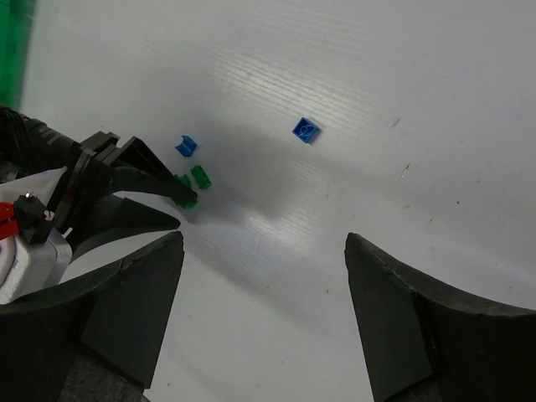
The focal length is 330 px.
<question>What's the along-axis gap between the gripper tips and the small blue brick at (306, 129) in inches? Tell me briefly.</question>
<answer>About 5.7in.</answer>
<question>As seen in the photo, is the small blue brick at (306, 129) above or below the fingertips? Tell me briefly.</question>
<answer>The small blue brick at (306, 129) appears above the fingertips in the photo.</answer>
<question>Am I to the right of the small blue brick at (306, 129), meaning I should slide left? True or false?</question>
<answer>False.</answer>
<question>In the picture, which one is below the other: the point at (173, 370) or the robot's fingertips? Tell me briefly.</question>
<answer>In the picture, the point at (173, 370) is below the robot's fingertips.</answer>
